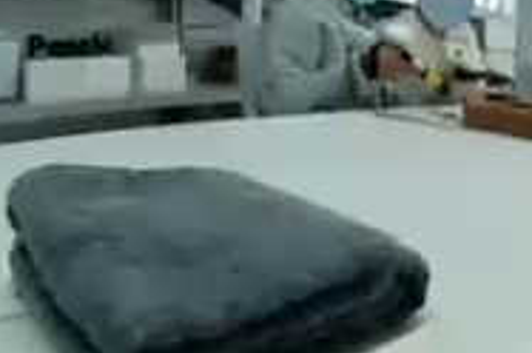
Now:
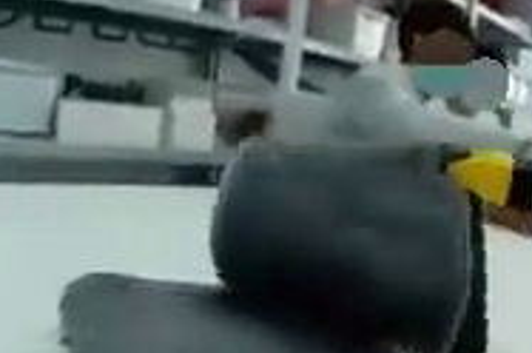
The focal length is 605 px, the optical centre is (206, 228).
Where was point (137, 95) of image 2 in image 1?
[103, 46]
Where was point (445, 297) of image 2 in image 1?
moved
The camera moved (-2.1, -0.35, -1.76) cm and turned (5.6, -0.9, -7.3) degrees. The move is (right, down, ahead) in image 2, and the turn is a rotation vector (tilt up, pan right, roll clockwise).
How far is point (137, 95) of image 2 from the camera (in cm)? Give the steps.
Match in image 1: (103, 46)
Lens distortion: too large to triangulate
Depth by eye ≈ 293.6 cm
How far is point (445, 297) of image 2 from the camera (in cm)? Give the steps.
Match in image 1: it moved, so can't triangulate
Depth by eye ≈ 33.9 cm
